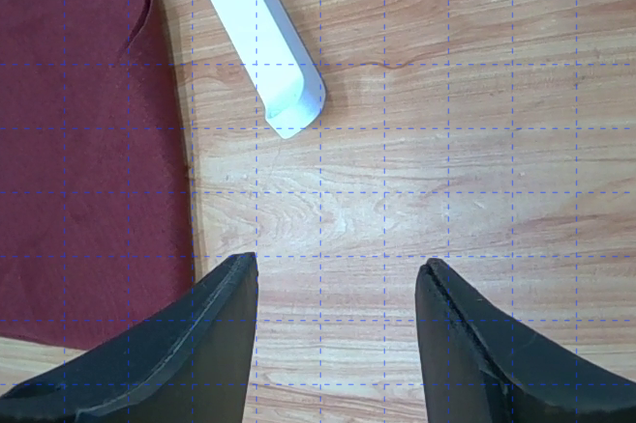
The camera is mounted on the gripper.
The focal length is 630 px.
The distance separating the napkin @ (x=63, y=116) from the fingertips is 37.0 centimetres.
